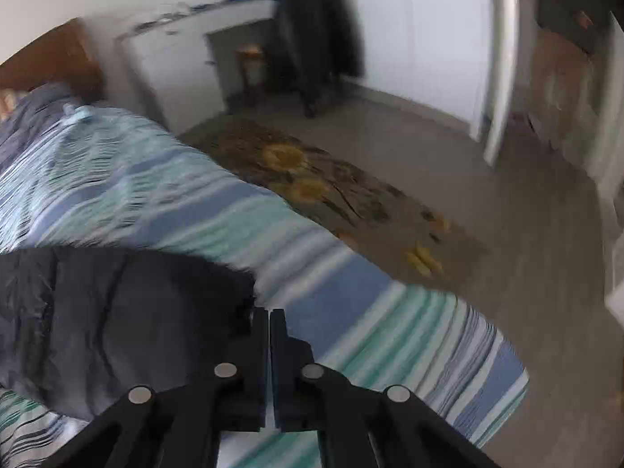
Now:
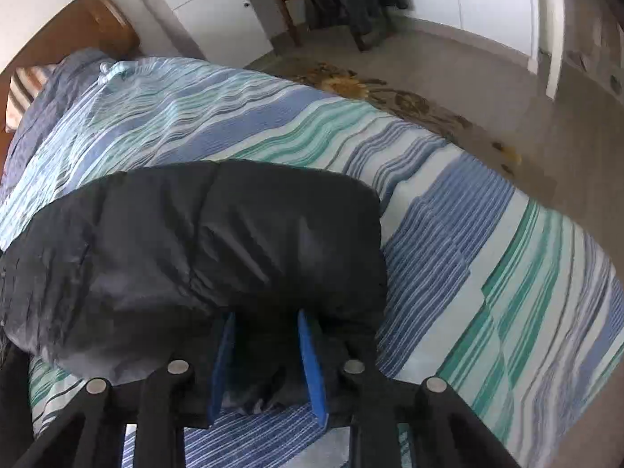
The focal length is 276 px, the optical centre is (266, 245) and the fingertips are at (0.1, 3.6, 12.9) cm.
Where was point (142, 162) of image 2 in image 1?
[97, 239]
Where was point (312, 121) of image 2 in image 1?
[234, 219]
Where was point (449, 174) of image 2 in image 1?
[333, 275]
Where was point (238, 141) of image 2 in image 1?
[172, 235]
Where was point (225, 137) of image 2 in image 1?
[163, 230]
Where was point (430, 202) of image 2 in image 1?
[310, 299]
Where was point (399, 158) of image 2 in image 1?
[297, 260]
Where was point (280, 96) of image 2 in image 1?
[212, 190]
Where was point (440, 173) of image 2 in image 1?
[326, 274]
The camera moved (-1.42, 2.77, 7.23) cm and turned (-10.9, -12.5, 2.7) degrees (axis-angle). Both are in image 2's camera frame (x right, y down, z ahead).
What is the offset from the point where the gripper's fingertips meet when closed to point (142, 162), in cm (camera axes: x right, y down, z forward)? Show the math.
In image 1: (97, 239)
Lens distortion: too large to triangulate
Depth by eye ≈ 27.7 cm
Right of the camera ≈ -13.9 cm
Down from the camera ≈ -9.2 cm
Offset = (right, down, depth) - fingertips = (-13.9, -9.2, 27.7) - (0.1, 3.6, 12.9) = (-14.0, -12.8, 14.8) cm
Between the fingers? no
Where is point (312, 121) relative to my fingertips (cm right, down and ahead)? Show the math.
In image 1: (234, 219)
Lens distortion: too large to triangulate
Depth by eye ≈ 24.1 cm
Right of the camera ≈ 4.3 cm
Down from the camera ≈ -11.7 cm
Offset = (right, down, depth) - fingertips = (4.3, -11.7, 24.1) - (0.1, 3.6, 12.9) = (4.2, -15.3, 11.2) cm
Between the fingers? no
